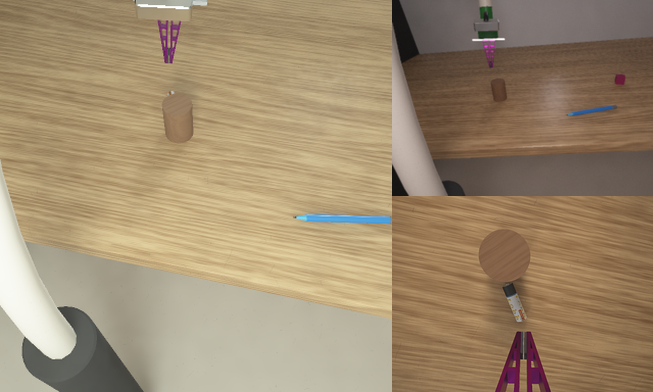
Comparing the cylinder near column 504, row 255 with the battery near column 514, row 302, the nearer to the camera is the cylinder.
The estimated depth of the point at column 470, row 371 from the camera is 25 cm.
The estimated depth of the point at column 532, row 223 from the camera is 21 cm.
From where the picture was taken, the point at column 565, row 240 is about 22 cm away.
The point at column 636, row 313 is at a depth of 24 cm.
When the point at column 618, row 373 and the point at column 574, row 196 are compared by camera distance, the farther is the point at column 618, row 373.
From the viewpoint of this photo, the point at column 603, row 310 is 24 cm away.
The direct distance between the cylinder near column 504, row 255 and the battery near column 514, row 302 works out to 8 cm.
